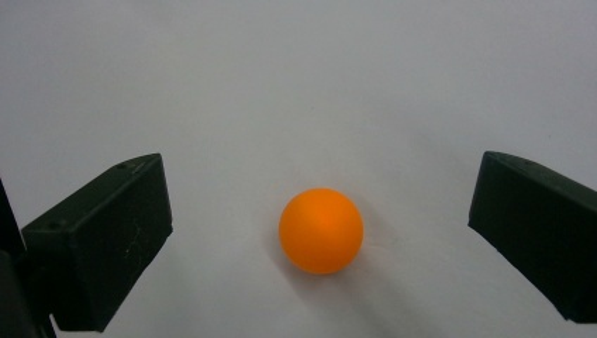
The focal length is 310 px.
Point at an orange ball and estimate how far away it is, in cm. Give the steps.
Location: (321, 230)
Endpoints: (321, 188), (321, 273)
Size in pixels = 273 - 188 = 85 px
Physical size ≈ 3.8 cm
Distance from the camera = focal length · physical size / size in pixels = 310 · 3.8 / 85 = 13.9 cm
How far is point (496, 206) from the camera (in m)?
0.082
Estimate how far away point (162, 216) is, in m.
0.085
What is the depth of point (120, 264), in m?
0.067
